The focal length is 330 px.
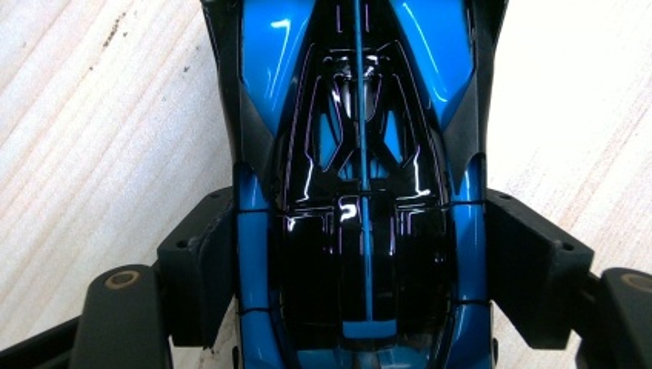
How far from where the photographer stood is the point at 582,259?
0.198 ft

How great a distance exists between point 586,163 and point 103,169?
0.511 ft

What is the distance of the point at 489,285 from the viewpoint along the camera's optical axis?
78mm

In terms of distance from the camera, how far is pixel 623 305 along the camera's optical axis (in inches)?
2.08

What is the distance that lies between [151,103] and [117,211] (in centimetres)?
3.7

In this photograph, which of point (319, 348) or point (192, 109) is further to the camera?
point (192, 109)

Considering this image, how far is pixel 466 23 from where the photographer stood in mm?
67

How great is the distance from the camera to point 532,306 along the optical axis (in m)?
0.066

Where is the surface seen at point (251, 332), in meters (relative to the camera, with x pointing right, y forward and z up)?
(-0.017, 0.073, -0.033)

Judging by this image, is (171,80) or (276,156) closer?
(276,156)

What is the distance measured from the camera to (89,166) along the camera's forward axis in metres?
0.108

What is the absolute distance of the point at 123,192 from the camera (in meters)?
0.108

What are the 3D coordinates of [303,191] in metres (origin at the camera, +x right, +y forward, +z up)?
(-0.005, 0.071, -0.001)

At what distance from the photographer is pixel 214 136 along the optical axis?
0.107m

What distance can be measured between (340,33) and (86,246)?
10.4 cm

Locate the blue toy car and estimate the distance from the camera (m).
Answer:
(357,191), 0.069 m

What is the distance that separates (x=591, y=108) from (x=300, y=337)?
112 mm

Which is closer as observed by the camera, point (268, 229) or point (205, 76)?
point (268, 229)
